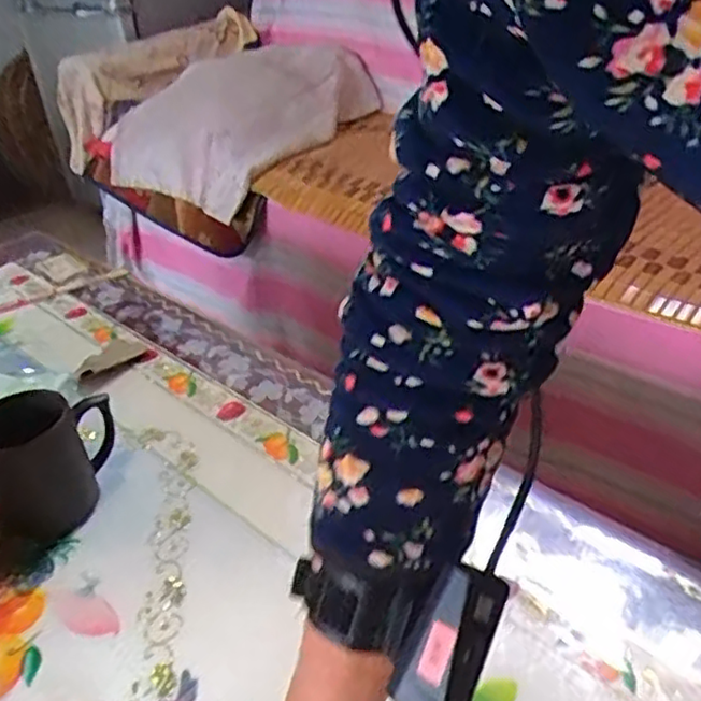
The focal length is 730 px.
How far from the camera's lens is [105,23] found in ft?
6.236

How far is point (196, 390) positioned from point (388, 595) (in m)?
0.483

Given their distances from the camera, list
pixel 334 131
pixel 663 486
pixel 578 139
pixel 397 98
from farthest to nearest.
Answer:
1. pixel 397 98
2. pixel 334 131
3. pixel 663 486
4. pixel 578 139

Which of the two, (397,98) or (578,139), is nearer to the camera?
(578,139)

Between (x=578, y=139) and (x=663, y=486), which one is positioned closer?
(x=578, y=139)

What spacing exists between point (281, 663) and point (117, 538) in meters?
0.192

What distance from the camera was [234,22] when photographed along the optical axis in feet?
6.632

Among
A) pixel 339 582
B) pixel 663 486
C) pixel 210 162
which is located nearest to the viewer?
pixel 339 582

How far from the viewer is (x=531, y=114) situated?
0.247 meters

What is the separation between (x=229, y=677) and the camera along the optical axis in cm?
49.6

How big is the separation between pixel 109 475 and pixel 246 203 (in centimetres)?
81.9

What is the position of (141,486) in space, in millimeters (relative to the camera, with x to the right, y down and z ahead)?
(-189, 123, 662)

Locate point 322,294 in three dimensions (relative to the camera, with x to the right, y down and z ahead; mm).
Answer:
(-59, -118, 1523)

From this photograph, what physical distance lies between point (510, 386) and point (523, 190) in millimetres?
96

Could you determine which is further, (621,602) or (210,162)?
(210,162)

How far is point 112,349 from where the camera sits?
860 millimetres

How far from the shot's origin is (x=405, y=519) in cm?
33.3

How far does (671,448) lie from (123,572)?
26.13 inches

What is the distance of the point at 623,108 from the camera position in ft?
0.722

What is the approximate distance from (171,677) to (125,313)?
54.7 centimetres

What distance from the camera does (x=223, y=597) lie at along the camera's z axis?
558 mm

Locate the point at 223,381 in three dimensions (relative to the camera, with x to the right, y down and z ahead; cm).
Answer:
(-13.8, 3.3, 79.4)

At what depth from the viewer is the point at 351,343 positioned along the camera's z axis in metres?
0.329
